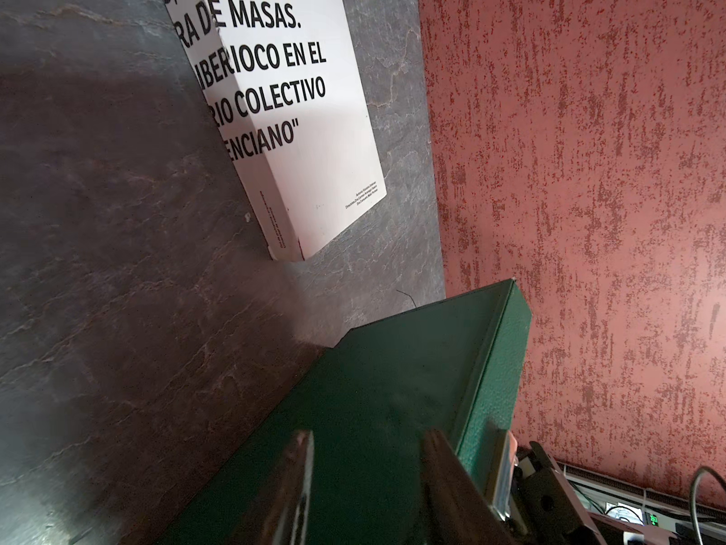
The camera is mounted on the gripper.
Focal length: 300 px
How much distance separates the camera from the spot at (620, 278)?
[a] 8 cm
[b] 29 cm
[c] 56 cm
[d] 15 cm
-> c
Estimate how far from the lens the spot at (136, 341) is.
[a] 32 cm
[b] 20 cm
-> b
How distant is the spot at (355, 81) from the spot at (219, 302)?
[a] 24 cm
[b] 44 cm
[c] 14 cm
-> a
